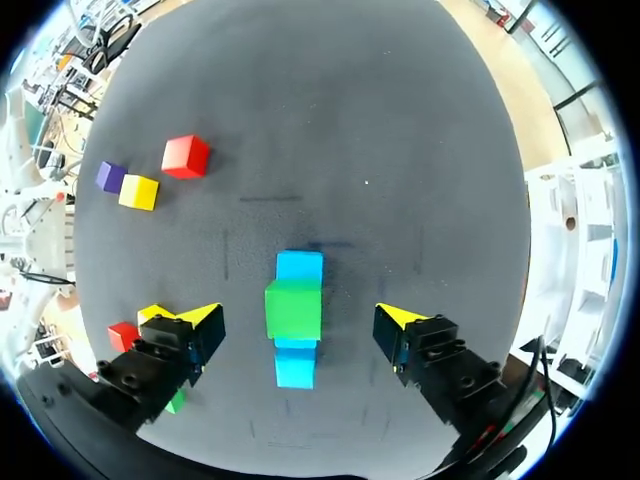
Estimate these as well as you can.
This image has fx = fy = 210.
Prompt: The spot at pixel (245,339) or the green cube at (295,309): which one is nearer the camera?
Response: the green cube at (295,309)

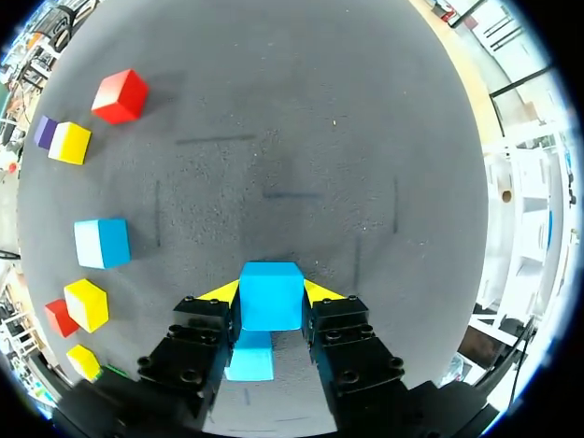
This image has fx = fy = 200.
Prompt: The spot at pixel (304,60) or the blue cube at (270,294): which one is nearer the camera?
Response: the blue cube at (270,294)

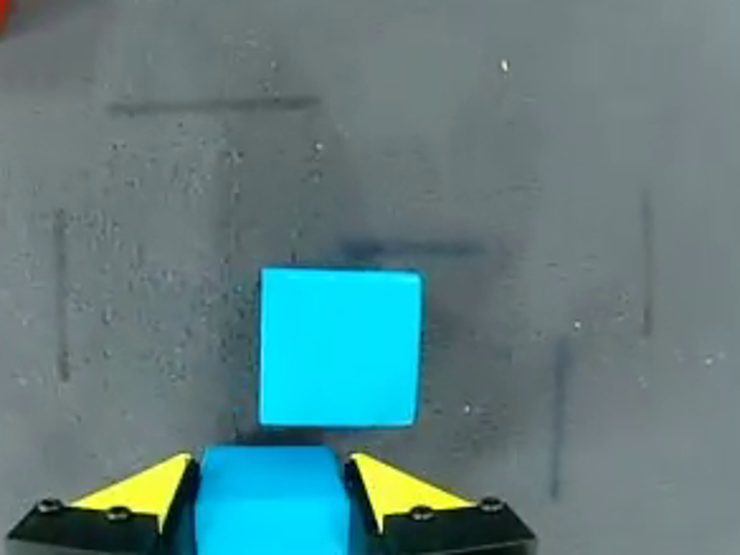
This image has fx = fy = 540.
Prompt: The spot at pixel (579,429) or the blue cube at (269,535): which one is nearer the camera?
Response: the blue cube at (269,535)

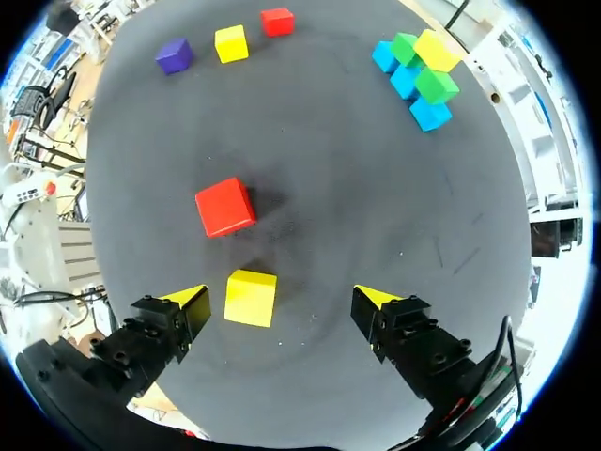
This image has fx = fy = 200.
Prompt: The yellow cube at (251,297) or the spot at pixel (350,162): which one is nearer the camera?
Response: the yellow cube at (251,297)

